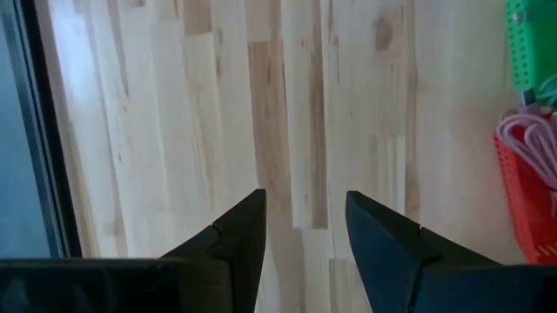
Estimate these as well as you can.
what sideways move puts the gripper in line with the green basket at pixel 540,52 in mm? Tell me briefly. 194 millimeters to the right, roughly.
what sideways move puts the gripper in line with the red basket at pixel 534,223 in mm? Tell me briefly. 221 millimeters to the right, roughly.
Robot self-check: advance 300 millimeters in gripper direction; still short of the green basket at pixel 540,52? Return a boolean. false
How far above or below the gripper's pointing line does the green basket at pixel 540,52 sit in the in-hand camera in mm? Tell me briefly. 59 millimeters up.
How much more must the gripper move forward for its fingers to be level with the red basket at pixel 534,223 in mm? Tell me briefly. 123 millimeters from the fingertips.
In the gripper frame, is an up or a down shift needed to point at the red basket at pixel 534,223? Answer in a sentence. You'd move down.
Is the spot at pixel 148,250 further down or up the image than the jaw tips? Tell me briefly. In the image, the spot at pixel 148,250 appears further down.
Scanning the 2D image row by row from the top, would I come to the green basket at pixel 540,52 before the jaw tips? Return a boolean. True.
